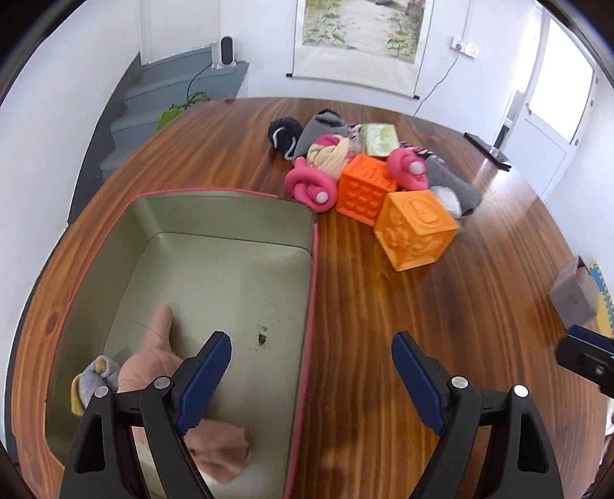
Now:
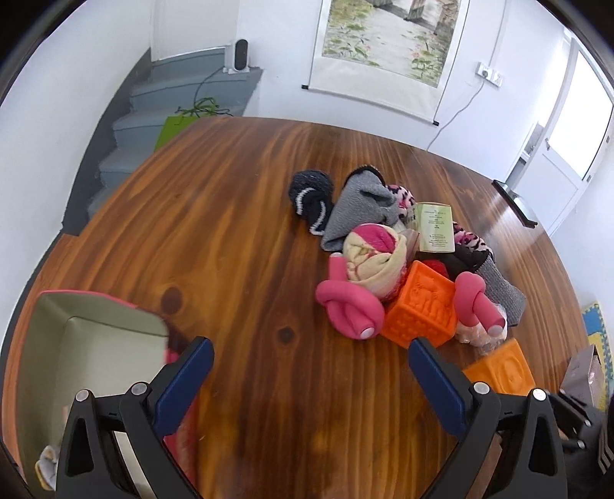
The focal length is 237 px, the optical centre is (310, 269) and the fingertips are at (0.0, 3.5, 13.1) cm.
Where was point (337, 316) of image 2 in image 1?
[301, 194]
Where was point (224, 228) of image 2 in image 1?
[218, 163]
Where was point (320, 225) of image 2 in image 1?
[291, 151]
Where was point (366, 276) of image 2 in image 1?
[319, 163]
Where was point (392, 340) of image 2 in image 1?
[351, 217]
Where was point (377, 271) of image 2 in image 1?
[326, 157]
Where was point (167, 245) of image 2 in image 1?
[174, 178]
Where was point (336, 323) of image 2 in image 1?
[300, 198]
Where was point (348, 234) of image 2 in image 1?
[309, 148]
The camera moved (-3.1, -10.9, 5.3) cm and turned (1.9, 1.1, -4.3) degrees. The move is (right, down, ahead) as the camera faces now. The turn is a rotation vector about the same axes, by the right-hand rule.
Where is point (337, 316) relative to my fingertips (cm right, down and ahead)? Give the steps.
Same point in image 1: (301, 194)
Lens distortion: small
Without the rotation = (301, 194) rotated by (-1.9, -1.1, 4.3) degrees = (302, 202)
Disparity in y = 202 − 316 = -114 px
Pixels from centre = 202 − 269 = -67 px
Depth = (focal length × move down − pixels from centre × move ahead) ÷ disparity = (237 × (-10.9) − (-67) × 5.3) ÷ (-114) = (-2583.3 − (-355.1)) ÷ (-114) = -2228.2 ÷ (-114) = 19.5 cm
Right of the camera ≈ 2.3 cm
Down from the camera ≈ 4.0 cm
From the fingertips = (right, down, depth) − fingertips = (2.3, 4.0, 19.5) − (0.0, 3.5, 13.1) = (2.3, 0.5, 6.4) cm
Would closing now pinch that exact spot? no
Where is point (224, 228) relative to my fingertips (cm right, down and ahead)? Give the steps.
Same point in image 1: (218, 163)
Lens distortion: too large to triangulate
Depth by eye ≈ 25.2 cm
Right of the camera ≈ -9.8 cm
Down from the camera ≈ -4.6 cm
From the fingertips = (right, down, depth) − fingertips = (-9.8, -4.6, 25.2) − (0.0, 3.5, 13.1) = (-9.8, -8.1, 12.1) cm
Would closing now pinch that exact spot? no
